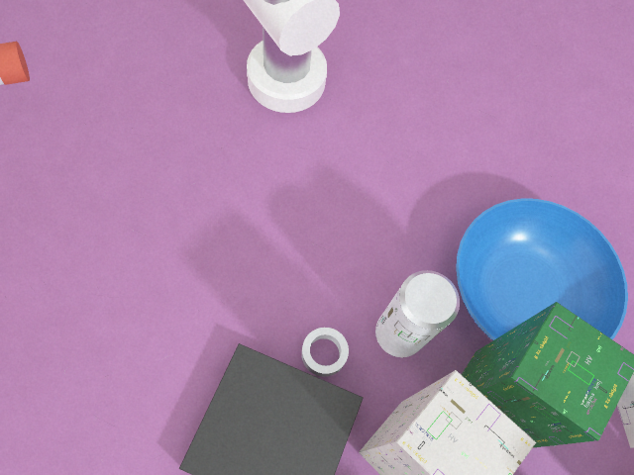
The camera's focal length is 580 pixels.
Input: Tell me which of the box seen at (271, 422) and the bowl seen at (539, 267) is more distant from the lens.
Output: bowl
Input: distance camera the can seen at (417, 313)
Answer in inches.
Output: 19.3
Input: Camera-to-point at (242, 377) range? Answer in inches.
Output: 22.2
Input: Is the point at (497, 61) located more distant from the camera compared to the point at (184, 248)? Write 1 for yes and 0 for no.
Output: 1
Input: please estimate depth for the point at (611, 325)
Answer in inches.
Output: 23.4
